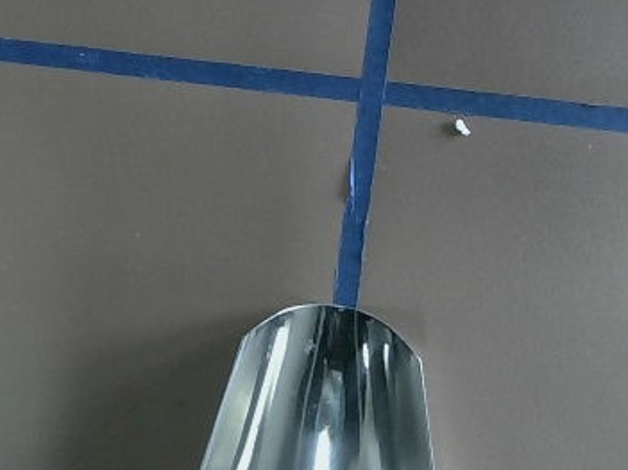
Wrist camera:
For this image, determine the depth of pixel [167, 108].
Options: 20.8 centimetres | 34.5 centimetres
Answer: 34.5 centimetres
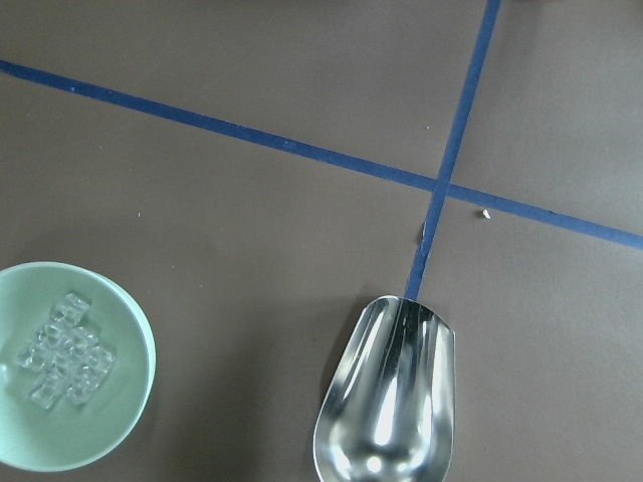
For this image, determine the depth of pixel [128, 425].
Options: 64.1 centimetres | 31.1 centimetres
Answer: 31.1 centimetres
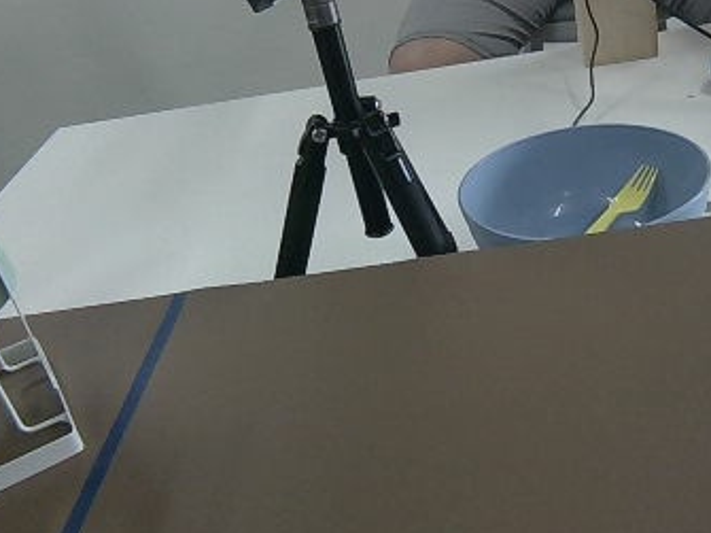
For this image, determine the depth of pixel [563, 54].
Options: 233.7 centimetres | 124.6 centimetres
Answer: 124.6 centimetres
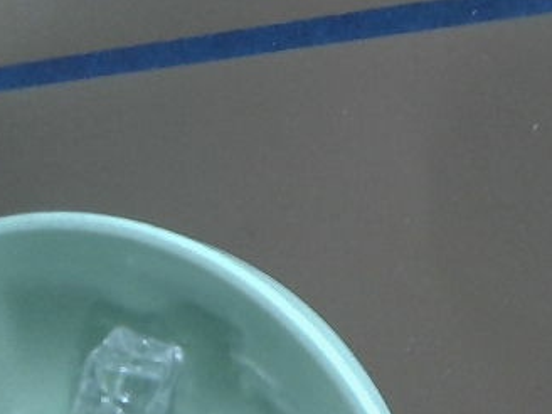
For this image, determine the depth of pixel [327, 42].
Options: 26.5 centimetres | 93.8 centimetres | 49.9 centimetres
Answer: 26.5 centimetres
